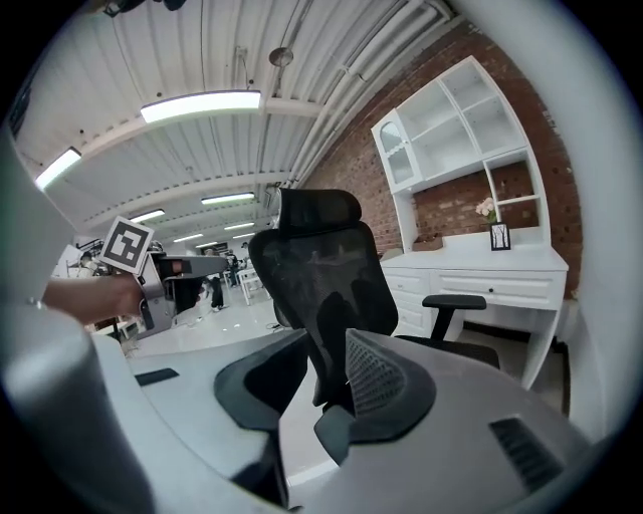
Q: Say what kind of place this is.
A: It is a large indoor workspace with a brick wall and a white ribbed ceiling.
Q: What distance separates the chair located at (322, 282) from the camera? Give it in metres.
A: 0.465 metres
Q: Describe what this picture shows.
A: A wide, fisheye view past a gripper's jaws shows a black mesh office chair near a white desk with a hutch, with an arm and a device bearing a square black-and-white marker on the left.
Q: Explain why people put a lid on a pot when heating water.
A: A lid traps heat and steam, so the water boils sooner.
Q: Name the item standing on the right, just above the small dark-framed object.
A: Pale flowers
